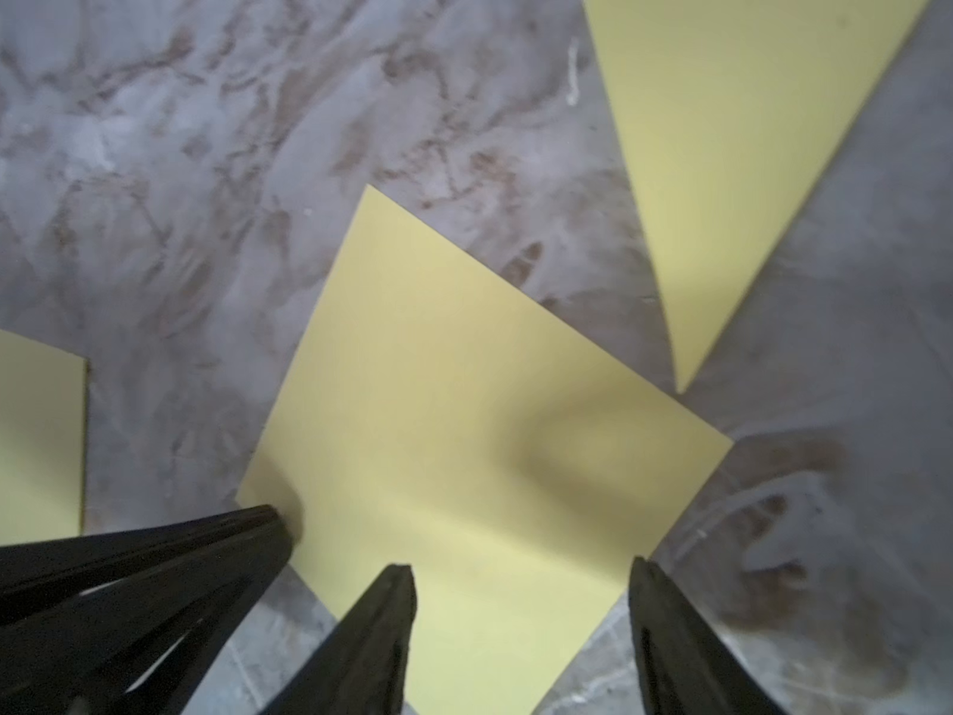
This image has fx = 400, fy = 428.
Aligning the TCP with the yellow paper at (469, 448) requires a shift to the left.
